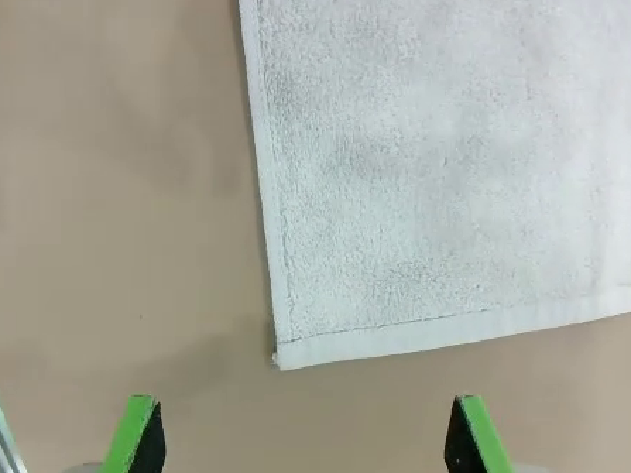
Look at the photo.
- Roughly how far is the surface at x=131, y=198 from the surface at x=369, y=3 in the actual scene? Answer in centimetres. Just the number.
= 12.4
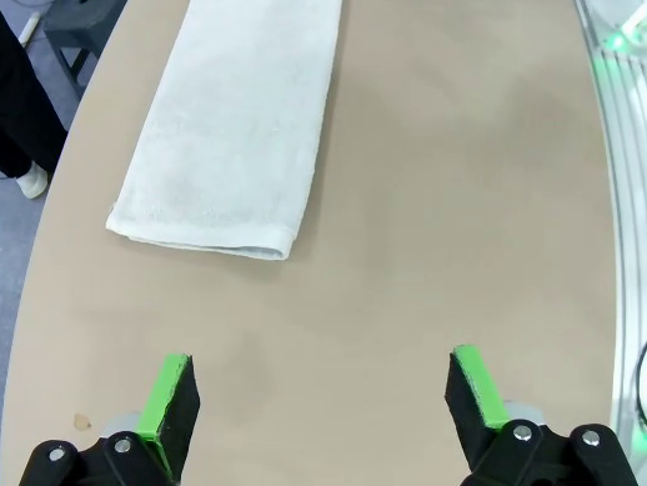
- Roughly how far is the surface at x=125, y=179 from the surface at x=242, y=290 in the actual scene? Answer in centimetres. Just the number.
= 17.1
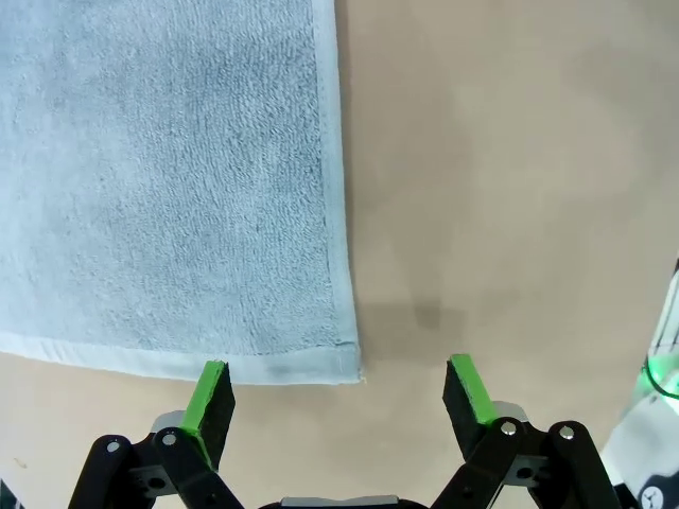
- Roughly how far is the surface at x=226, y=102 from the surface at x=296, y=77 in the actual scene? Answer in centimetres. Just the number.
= 2.7
